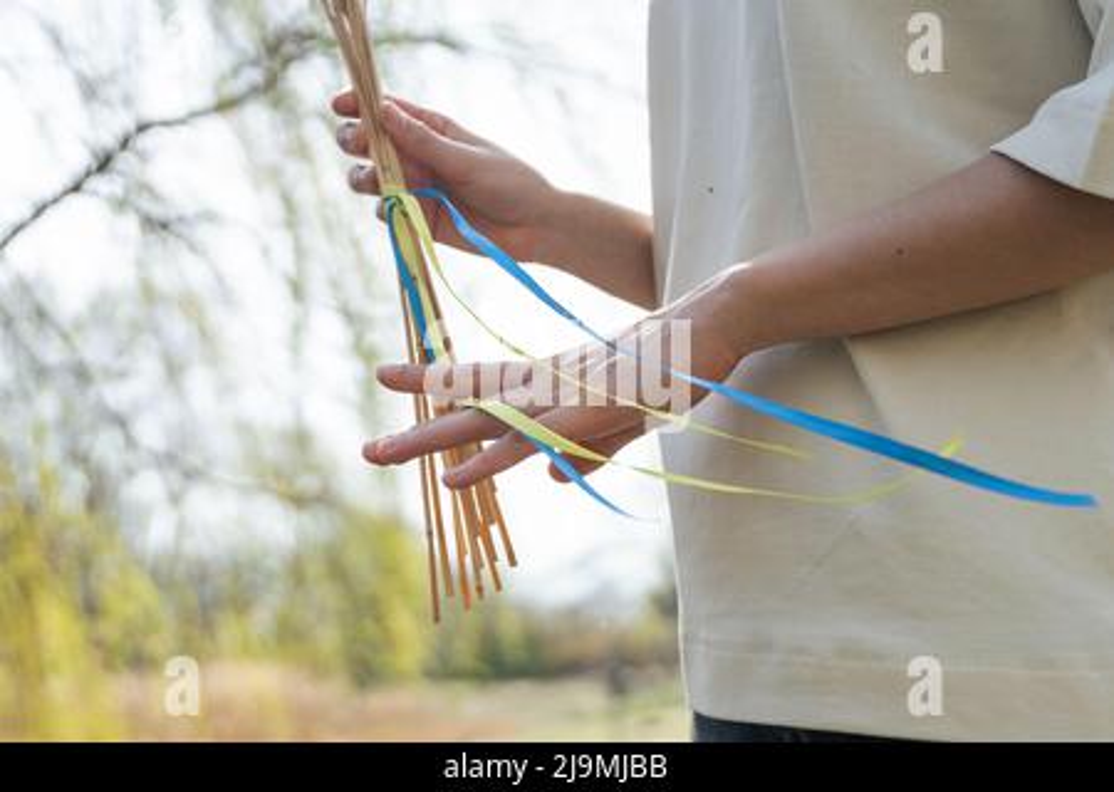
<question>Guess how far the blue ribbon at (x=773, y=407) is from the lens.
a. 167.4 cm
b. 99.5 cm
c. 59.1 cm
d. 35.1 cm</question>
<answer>b</answer>
